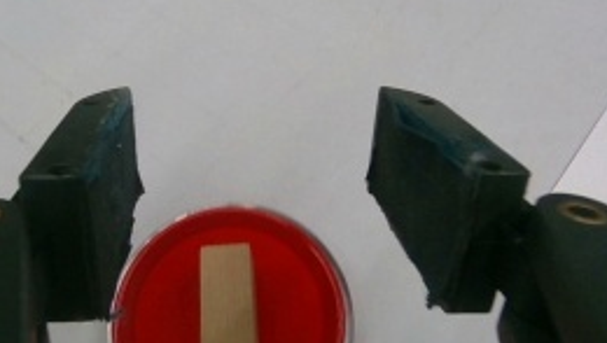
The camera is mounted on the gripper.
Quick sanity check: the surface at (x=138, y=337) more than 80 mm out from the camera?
yes
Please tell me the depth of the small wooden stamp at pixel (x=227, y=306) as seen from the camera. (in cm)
Maybe 14.0 cm.
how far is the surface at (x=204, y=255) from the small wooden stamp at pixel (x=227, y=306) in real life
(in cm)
Just about 1.7 cm.
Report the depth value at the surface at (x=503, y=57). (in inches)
Estimated at 9.1 in.
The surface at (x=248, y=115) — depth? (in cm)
21.6 cm.
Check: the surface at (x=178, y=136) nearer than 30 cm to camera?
yes
